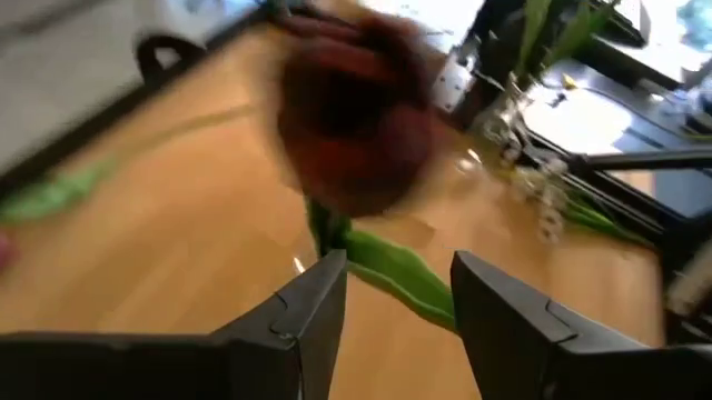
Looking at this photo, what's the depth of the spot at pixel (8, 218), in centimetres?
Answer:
~32.1 cm
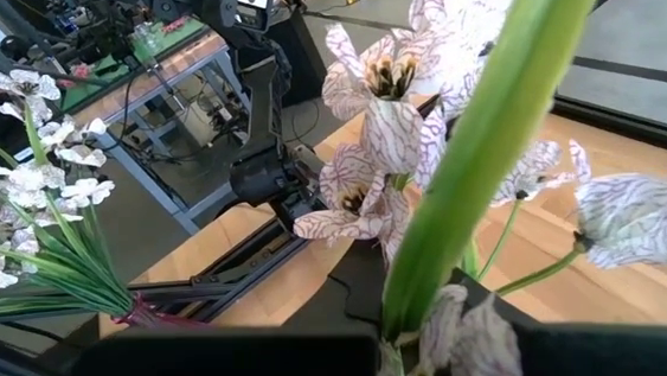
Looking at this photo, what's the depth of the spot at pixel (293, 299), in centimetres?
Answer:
~49.7 cm
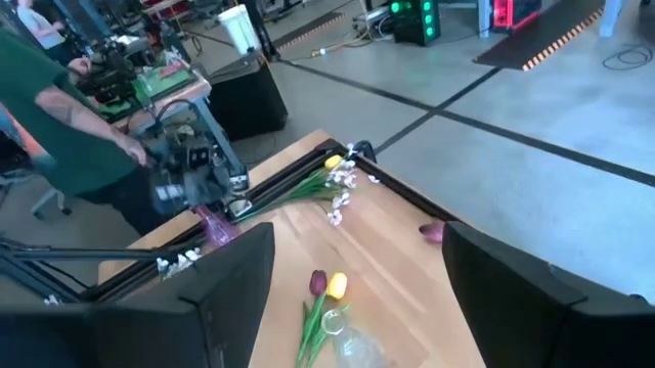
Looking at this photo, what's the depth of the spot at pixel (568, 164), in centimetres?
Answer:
~171.7 cm
